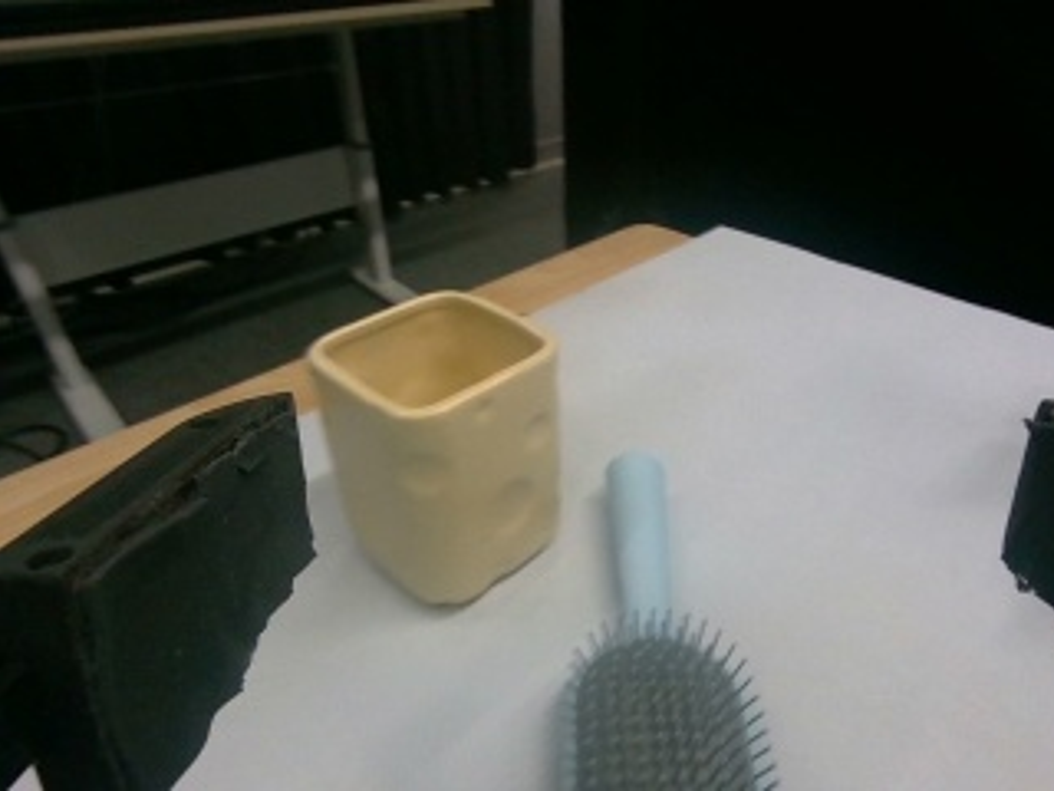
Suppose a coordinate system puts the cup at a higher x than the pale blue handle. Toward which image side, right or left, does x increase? left
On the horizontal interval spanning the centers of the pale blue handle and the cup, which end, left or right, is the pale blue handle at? right
